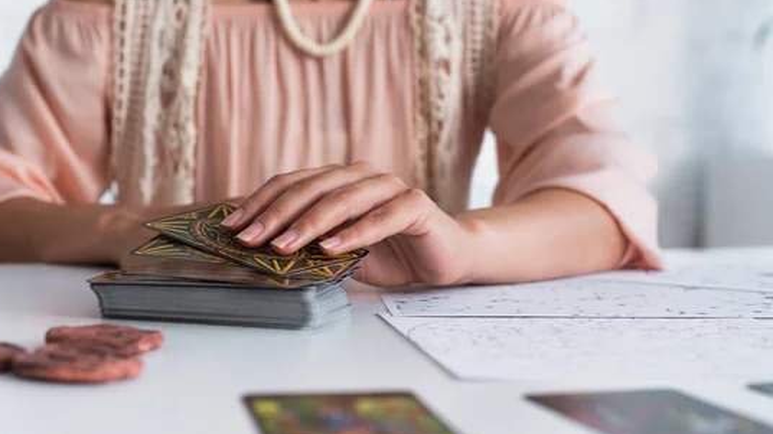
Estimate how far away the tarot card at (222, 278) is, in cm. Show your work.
Endpoints: (92, 277), (327, 281)
Real size: about 16.6 cm
Apparent size = sqrt((327 - 92)^2 + (281 - 277)^2) = 235 px
Focal length: about 1010 px
Depth = focal length * real size / apparent size = 1010 * 16.6 / 235 = 71.3 cm
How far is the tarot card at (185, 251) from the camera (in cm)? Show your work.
Endpoints: (132, 253), (228, 261)
Real size: about 7.2 cm
Apparent size = sqrt((228 - 132)^2 + (261 - 253)^2) = 96 px
Depth = focal length * real size / apparent size = 1010 * 7.2 / 96 = 75.8 cm
